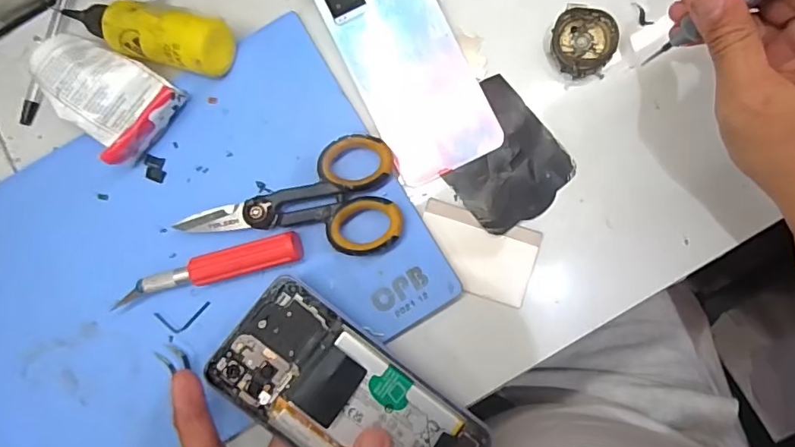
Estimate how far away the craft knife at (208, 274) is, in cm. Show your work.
Edge pixels: (118, 300), (302, 251)
Actual size parallel to the image plane ≈ 11.8 cm
Size in the image = sqrt((302 - 118)^2 + (300 - 251)^2) = 190 px
Focal length ≈ 520 px
Distance = focal length * actual size / size in the image = 520 * 11.8 / 190 = 32.3 cm
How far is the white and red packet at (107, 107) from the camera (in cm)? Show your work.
Edge pixels: (35, 45), (159, 138)
Actual size parallel to the image plane ≈ 10.0 cm
Size in the image = sqrt((159 - 35)^2 + (138 - 45)^2) = 155 px
Distance = focal length * actual size / size in the image = 520 * 10.0 / 155 = 33.5 cm
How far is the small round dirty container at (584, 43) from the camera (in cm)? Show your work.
Edge pixels: (580, 5), (580, 79)
Actual size parallel to the image plane ≈ 4.9 cm
Size in the image = 79 - 5 = 74 px
Distance = focal length * actual size / size in the image = 520 * 4.9 / 74 = 34.4 cm
